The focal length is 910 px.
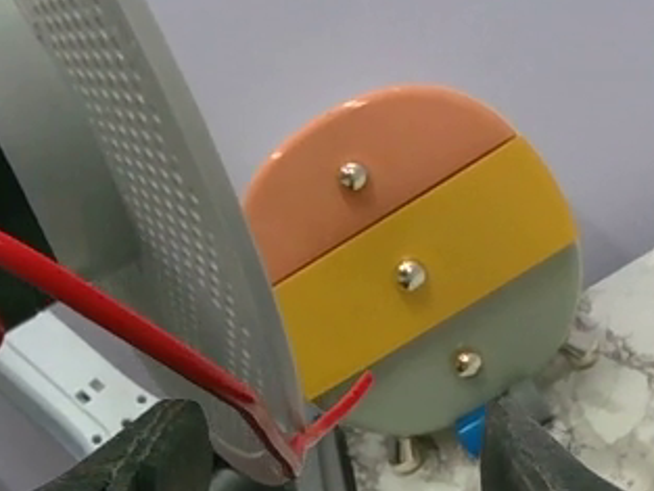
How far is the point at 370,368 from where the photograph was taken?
0.619 metres

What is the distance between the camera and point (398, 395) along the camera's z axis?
631 mm

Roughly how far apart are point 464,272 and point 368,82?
0.757ft

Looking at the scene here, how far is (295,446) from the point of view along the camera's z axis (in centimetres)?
16.7

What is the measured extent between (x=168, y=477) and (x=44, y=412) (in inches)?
16.79

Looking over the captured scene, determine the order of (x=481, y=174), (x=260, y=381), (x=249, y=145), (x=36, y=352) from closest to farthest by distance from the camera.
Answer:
1. (x=260, y=381)
2. (x=36, y=352)
3. (x=481, y=174)
4. (x=249, y=145)

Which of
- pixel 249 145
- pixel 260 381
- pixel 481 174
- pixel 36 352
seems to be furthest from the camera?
pixel 249 145

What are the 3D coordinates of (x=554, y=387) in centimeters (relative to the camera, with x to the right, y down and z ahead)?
(16.8, 10.5, 65.4)

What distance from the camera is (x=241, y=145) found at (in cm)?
77.3

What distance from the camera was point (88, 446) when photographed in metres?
0.499

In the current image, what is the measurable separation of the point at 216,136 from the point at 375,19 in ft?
0.533

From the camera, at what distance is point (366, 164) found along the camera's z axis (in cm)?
60.9

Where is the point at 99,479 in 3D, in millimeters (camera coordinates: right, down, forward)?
(-26, 27, 104)

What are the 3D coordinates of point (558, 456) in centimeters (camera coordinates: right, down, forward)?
(2.9, 2.6, 11.1)

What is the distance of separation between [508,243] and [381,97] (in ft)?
0.423

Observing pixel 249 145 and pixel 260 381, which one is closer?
pixel 260 381

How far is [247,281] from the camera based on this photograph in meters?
0.139

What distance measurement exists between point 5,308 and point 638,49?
2.271 feet

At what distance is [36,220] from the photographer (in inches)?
7.27

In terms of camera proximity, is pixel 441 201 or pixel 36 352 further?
pixel 441 201

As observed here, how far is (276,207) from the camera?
614 millimetres

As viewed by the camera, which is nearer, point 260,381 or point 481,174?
point 260,381

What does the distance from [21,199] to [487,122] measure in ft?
1.509
